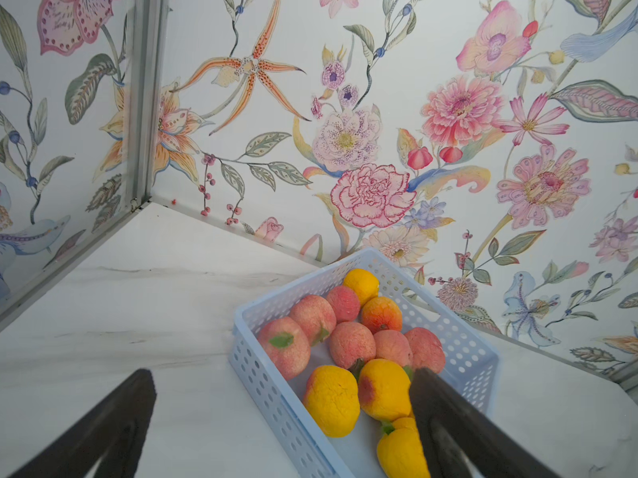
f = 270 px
[request] If the photo is trimmed a little at a time from the bottom, which of the red peach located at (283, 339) or the green leaf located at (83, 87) gets cut off first?
[reply] the red peach
[request] As the wrist camera sees it, which direction, left or right, takes the gripper away from contact with the yellow fruit located at (331, 399)?
[reply] left
[request] Quick one: tapping the yellow fruit located at (331, 399) to move it nearer the green leaf. right or left side, as seen in the image?
[reply] right
[request] Which side of the green leaf, right or left in the camera view, faces away from the red peach?
[reply] left
